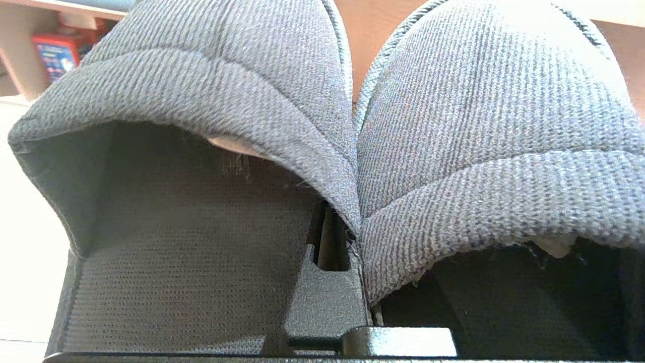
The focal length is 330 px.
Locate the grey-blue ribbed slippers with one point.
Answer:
[237,75]

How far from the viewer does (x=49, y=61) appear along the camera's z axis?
44.61 inches

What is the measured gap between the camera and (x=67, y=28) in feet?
3.813

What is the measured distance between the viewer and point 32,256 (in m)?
0.791

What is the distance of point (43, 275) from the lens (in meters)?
0.761

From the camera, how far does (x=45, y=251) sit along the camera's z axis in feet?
2.639

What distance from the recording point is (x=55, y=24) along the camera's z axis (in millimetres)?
1164

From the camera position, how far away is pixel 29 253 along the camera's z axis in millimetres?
795

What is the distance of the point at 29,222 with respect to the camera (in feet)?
2.830
